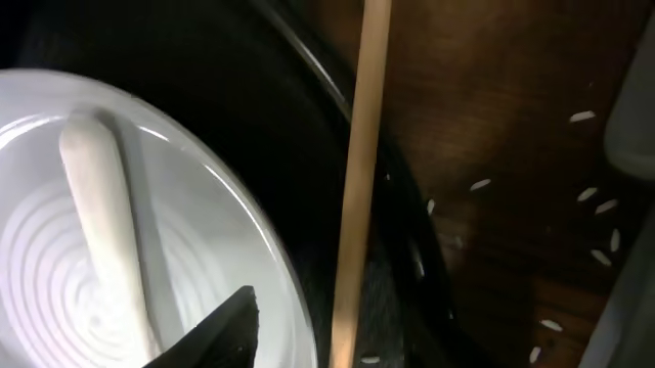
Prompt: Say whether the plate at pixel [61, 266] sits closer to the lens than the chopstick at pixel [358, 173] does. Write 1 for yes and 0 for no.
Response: 0

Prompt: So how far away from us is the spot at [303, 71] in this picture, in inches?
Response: Estimated at 4.2 inches.

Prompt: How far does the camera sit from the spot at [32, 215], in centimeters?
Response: 14.3 centimeters, roughly.

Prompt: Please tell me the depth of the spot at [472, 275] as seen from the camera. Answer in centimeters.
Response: Depth: 11.3 centimeters.

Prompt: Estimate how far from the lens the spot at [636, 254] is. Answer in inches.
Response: Depth: 3.9 inches.

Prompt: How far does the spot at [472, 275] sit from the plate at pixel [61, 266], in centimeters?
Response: I get 17.0 centimeters.

